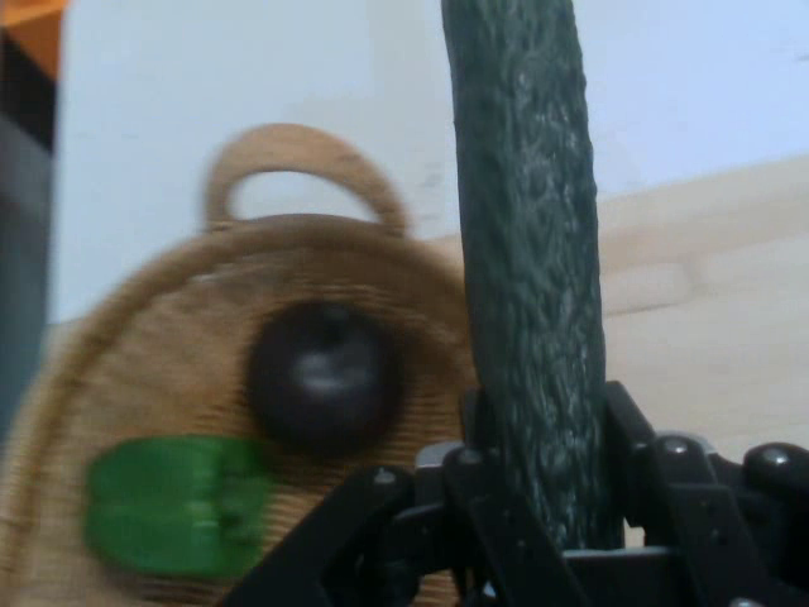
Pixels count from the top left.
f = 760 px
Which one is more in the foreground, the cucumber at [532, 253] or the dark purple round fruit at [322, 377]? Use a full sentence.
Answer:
In the comparison between the cucumber at [532, 253] and the dark purple round fruit at [322, 377], the closer to the camera is the cucumber.
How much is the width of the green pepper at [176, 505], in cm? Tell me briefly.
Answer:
Measured across, the green pepper at [176, 505] comes to 8.3 centimetres.
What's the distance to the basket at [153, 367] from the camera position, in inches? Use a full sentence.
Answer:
Seen from the camera, the basket at [153, 367] lies at a depth of 15.1 inches.
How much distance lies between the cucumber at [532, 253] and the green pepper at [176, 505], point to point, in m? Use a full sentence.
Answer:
The distance from the cucumber at [532, 253] to the green pepper at [176, 505] is 0.247 metres.
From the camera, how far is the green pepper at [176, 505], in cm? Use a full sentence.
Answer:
The camera is separated from the green pepper at [176, 505] by 34.4 centimetres.
